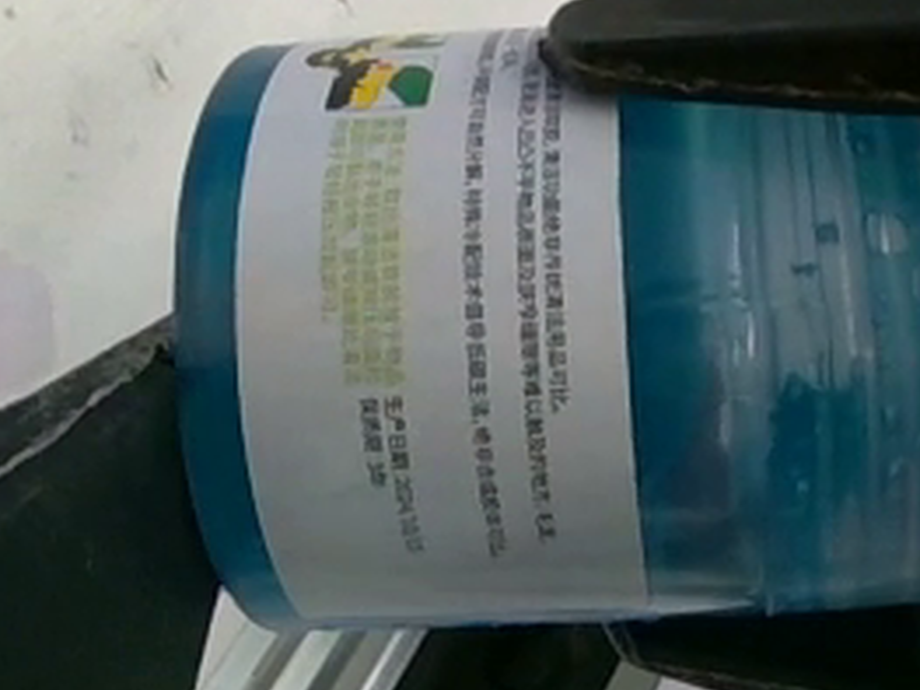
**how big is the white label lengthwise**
approx. 2.2in

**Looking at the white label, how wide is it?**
approx. 1.4in

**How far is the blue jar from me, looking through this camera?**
approx. 4.8in

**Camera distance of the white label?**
approx. 4.9in

